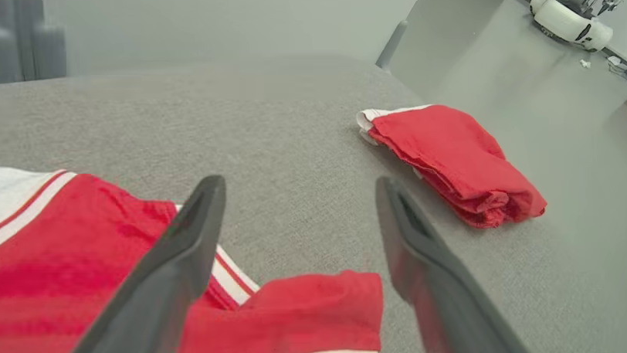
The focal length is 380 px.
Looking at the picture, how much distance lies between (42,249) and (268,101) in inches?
9.32

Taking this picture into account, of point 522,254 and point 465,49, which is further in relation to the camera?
point 465,49

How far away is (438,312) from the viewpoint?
7.4 cm

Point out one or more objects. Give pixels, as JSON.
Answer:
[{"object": "sleeve", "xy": [289, 341]}]

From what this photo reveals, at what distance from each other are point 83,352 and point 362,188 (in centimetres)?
28.3

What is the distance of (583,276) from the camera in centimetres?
37.6

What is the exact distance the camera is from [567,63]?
270.6cm

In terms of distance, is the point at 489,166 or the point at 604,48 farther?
the point at 604,48

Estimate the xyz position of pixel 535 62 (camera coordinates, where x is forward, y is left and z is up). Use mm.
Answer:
(2422, -1397, 722)

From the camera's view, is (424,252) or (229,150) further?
(229,150)

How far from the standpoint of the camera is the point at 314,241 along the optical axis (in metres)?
0.266

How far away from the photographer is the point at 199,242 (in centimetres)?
8.6

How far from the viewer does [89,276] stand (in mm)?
182

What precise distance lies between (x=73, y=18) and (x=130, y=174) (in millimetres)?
416

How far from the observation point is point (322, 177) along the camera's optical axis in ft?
1.041

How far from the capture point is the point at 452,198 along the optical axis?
13.15 inches

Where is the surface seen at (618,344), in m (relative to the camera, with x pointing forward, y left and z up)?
(0.323, -0.255, -0.141)

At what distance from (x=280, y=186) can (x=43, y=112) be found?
178mm
